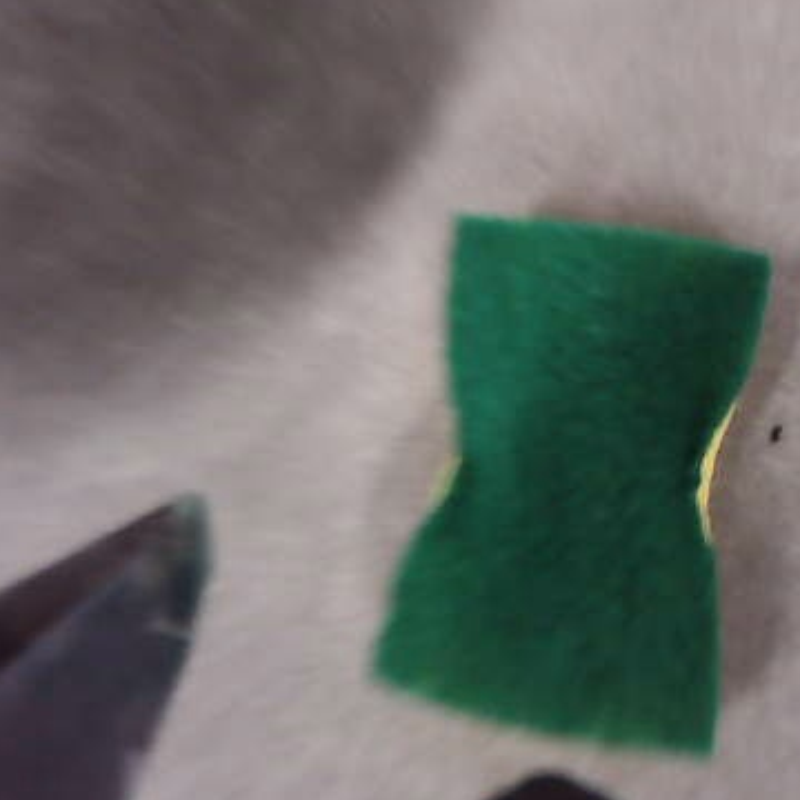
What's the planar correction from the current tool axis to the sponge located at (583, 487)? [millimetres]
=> 10 millimetres right, then 30 millimetres down
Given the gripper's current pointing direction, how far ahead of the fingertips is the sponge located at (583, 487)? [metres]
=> 0.059 metres
